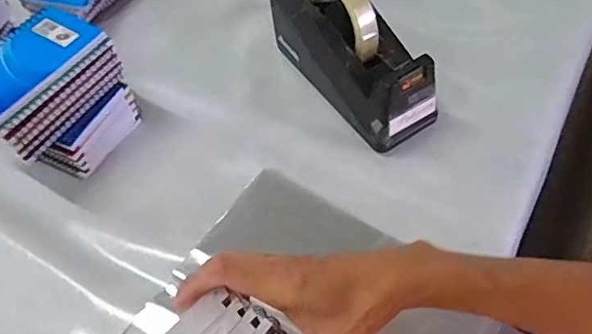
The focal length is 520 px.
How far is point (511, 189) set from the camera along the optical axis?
510 mm

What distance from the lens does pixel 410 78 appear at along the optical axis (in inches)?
18.47

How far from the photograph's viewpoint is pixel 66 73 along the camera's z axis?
0.479 m

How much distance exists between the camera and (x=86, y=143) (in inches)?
20.55

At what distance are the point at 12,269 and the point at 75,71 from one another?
18.7 cm

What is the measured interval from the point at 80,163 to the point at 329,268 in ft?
1.035

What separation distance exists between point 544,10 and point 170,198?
51.7 cm

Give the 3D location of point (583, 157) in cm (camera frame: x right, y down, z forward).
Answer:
(48.8, -1.6, 86.9)

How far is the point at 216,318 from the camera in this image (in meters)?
0.311

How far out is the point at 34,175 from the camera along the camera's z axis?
1.820 feet

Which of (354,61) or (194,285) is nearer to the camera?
(194,285)

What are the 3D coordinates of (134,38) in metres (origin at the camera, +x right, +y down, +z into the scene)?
(-0.197, -0.157, 0.645)

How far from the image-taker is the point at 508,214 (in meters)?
0.493

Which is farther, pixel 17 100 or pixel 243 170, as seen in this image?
pixel 243 170

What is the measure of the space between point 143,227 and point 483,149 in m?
0.349

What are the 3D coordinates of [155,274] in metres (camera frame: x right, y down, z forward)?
(-0.124, 0.095, 0.470)

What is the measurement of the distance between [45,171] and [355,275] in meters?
0.384

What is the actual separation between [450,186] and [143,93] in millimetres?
354

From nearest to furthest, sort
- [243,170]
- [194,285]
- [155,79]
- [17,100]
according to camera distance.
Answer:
[194,285]
[17,100]
[243,170]
[155,79]

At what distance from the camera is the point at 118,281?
0.469 metres

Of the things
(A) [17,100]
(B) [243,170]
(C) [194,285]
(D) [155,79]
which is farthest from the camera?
(D) [155,79]

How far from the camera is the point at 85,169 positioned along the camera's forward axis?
53.3 cm

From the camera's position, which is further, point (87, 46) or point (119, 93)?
point (119, 93)
